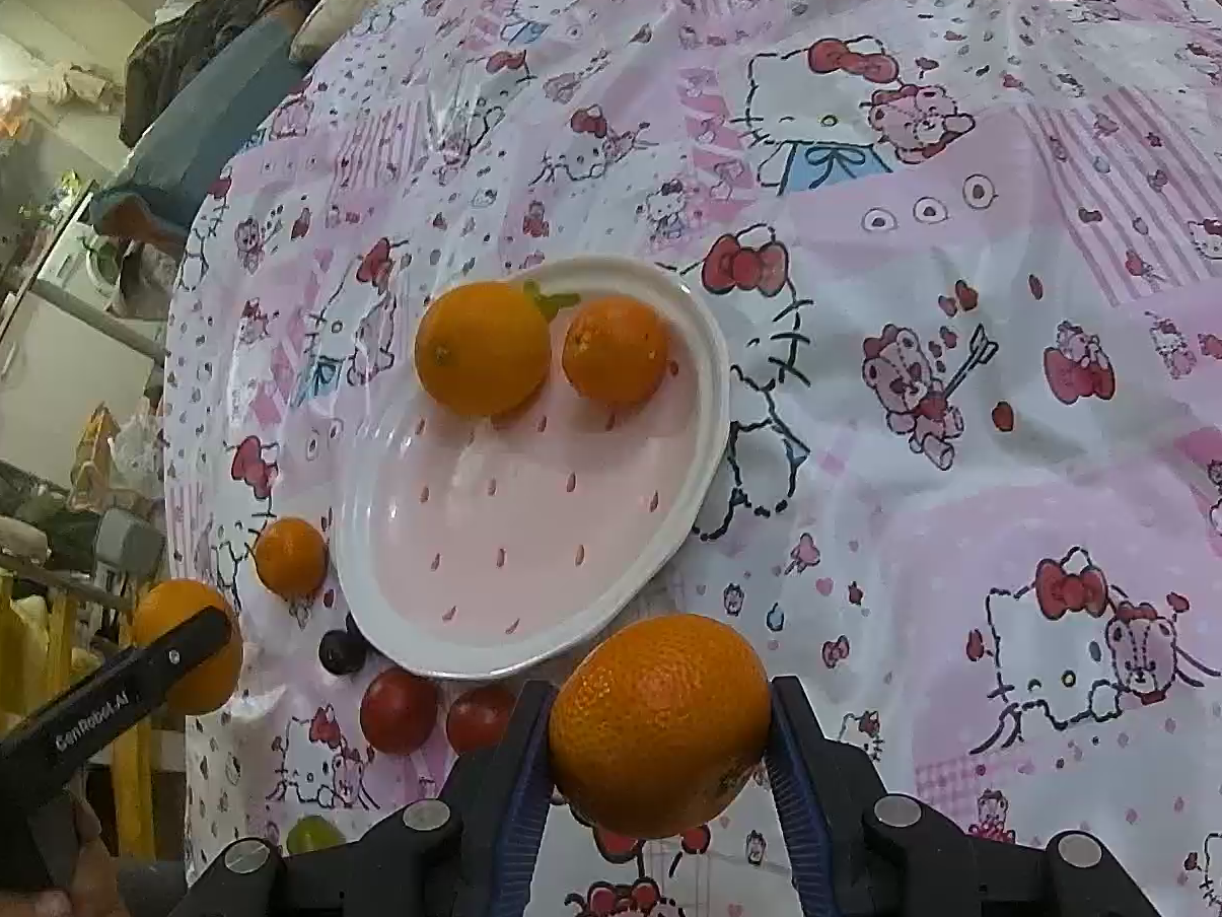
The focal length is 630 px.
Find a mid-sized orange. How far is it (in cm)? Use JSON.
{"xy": [658, 726], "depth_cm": 9.6}
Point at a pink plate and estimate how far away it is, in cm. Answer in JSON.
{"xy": [444, 644], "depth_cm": 23.5}
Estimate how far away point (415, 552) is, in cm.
27.8
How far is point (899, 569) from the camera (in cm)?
18.8
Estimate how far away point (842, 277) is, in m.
0.216
